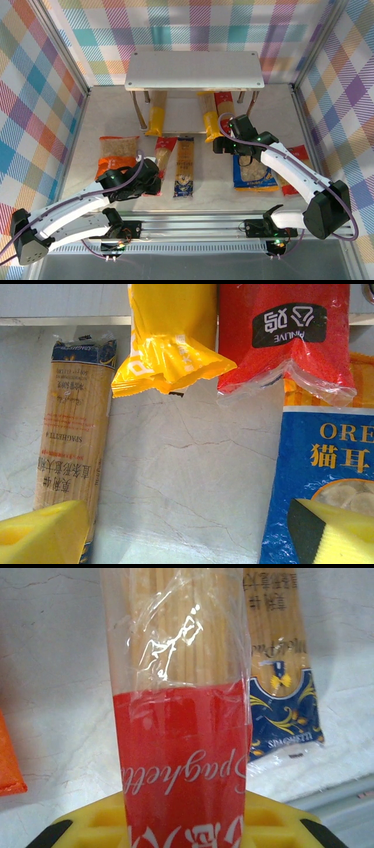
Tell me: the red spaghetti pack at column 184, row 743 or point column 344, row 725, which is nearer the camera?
The red spaghetti pack at column 184, row 743
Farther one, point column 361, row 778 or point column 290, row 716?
Point column 361, row 778
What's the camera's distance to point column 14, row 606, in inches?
6.9 inches
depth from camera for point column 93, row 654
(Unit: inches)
7.3 inches
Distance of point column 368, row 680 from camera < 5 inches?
No
